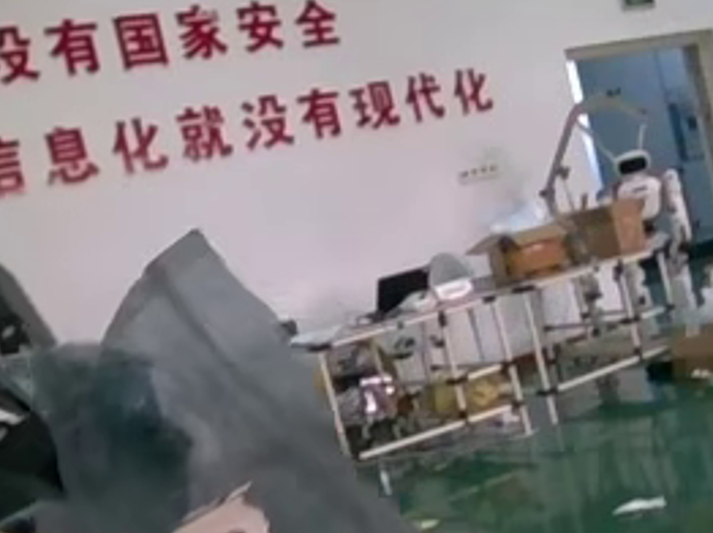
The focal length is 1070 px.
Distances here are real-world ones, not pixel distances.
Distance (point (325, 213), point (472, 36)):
1495 millimetres
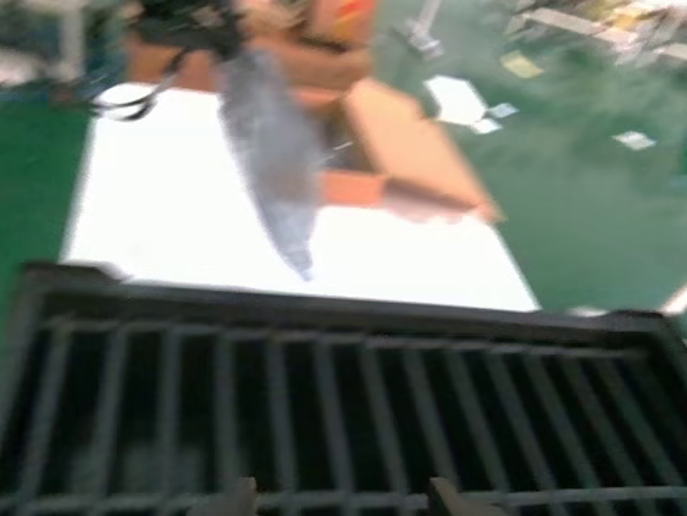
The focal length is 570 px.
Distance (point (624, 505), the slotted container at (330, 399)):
237 millimetres
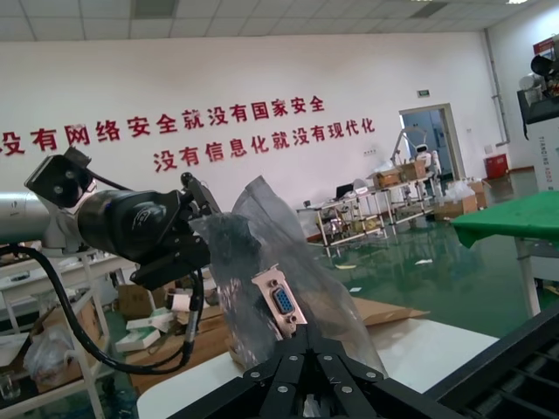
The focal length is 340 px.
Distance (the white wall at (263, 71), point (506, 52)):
4960 millimetres
